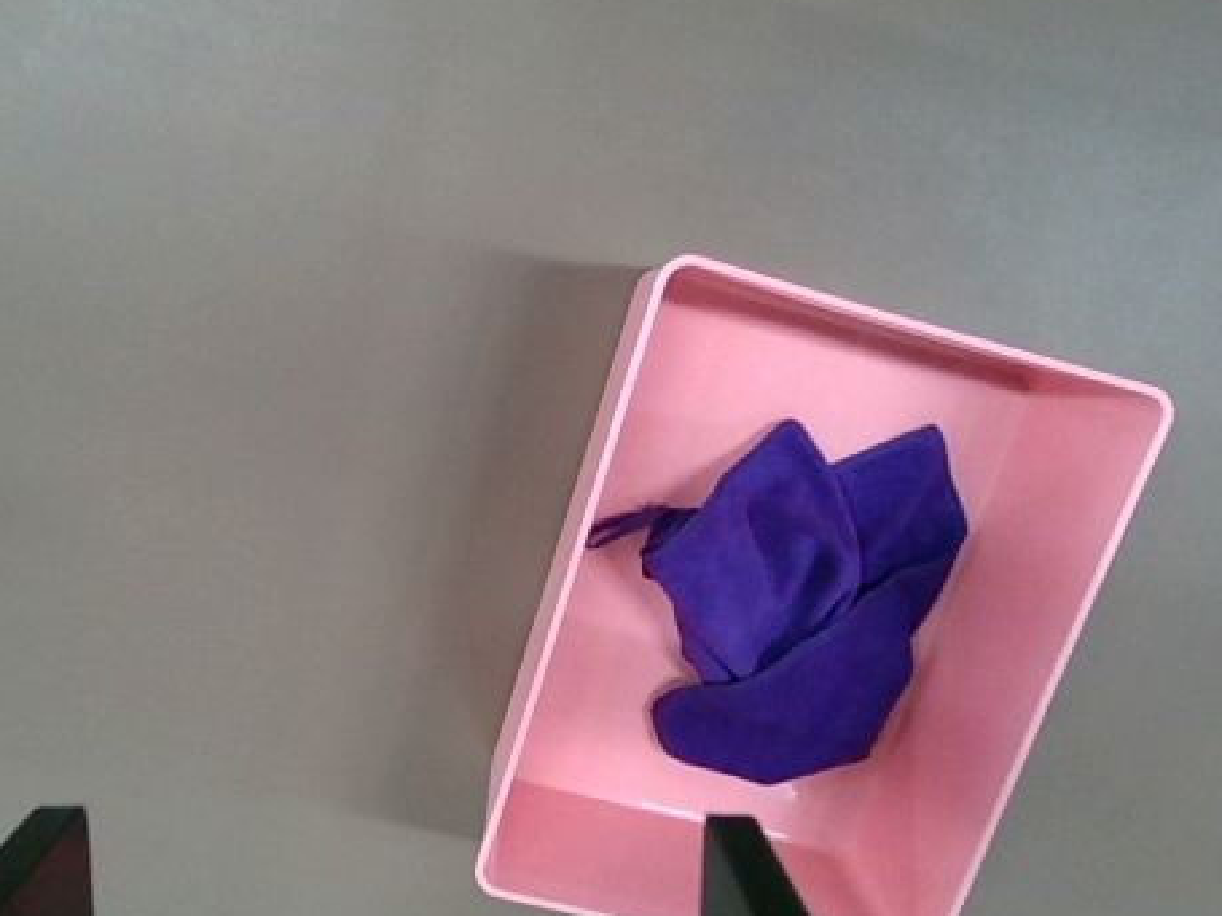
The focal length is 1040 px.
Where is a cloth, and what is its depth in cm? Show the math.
Location: (801, 581)
Endpoints: (680, 640), (961, 541)
Apparent size = √((961 − 680)² + (640 − 541)²) = 298 px
True size ≈ 16.9 cm
Distance = focal length × true size ÷ apparent size = 1040 × 16.9 ÷ 298 = 59.0 cm
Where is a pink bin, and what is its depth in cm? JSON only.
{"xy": [729, 353], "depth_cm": 55.2}
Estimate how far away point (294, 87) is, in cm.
51.8
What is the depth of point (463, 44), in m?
0.515
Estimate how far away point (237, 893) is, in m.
0.622
